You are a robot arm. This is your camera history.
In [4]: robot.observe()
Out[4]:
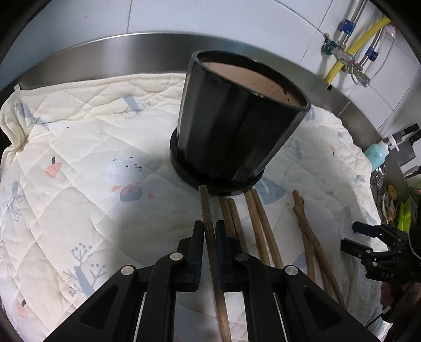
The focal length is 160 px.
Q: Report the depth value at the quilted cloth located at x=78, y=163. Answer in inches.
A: 5.4
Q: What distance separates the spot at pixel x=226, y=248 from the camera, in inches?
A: 3.2
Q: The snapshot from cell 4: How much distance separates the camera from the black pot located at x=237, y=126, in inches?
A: 3.8
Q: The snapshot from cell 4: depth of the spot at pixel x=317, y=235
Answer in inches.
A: 6.7
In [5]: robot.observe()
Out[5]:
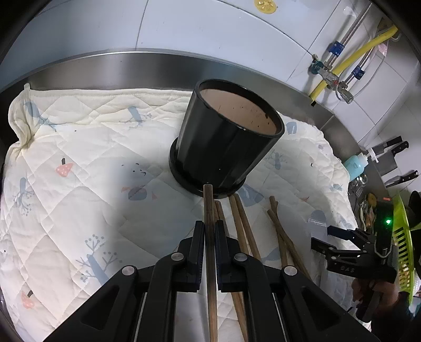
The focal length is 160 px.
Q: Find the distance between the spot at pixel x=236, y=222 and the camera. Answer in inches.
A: 7.8
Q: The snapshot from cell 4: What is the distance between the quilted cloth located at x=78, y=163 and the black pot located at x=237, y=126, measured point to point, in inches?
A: 6.7
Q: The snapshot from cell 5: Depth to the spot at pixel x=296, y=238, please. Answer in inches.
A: 8.7
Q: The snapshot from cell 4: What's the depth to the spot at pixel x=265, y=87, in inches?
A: 5.7
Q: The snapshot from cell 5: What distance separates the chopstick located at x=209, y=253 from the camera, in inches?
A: 4.5
